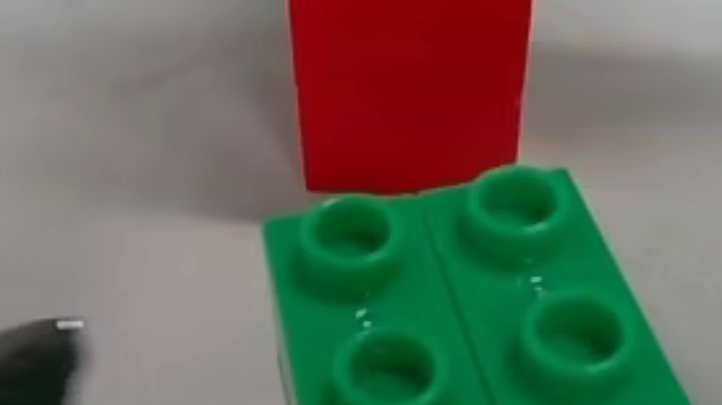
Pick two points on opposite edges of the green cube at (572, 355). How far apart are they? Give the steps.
Real span ~ 1.5 cm
Edge pixels: (484, 374), (655, 338)
Span in the image = sqrt((655 - 484)**2 + (374 - 338)**2) = 175 px
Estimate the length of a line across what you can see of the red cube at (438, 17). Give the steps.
Real span ~ 2.8 cm
Edge pixels: (290, 14), (528, 19)
Span in the image = sqrt((528 - 290)**2 + (19 - 14)**2) = 238 px
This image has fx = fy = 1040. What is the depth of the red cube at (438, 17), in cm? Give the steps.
Depth = focal length * real span / span in the image = 1040 * 2.8 / 238 = 12.2 cm
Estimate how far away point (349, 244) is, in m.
0.093
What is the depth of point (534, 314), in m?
0.082
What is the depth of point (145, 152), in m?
0.152
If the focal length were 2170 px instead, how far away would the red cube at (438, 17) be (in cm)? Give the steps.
Depth = focal length * real span / span in the image = 2170 * 2.8 / 238 = 25.5 cm
